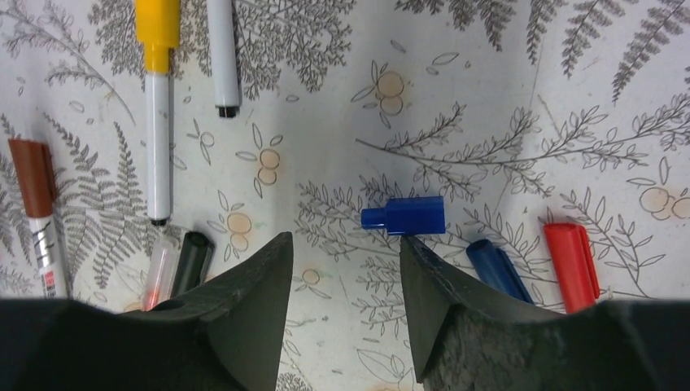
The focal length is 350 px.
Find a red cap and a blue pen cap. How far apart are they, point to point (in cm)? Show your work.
Red cap: pixel (566, 235), depth ≈ 12.8 cm
Blue pen cap: pixel (410, 216), depth ≈ 14.0 cm
Difference in the image plane ≈ 5.5 cm
Depth difference = 14.0 − 12.8 = 1.2 cm
Distance = √(difference in the image plane² + depth difference²) = √(5.5² + 1.2²) = 5.6 cm
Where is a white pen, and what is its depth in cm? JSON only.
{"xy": [219, 24], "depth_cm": 13.8}
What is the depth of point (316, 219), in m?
0.159
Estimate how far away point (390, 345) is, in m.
0.169
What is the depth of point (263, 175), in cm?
16.0
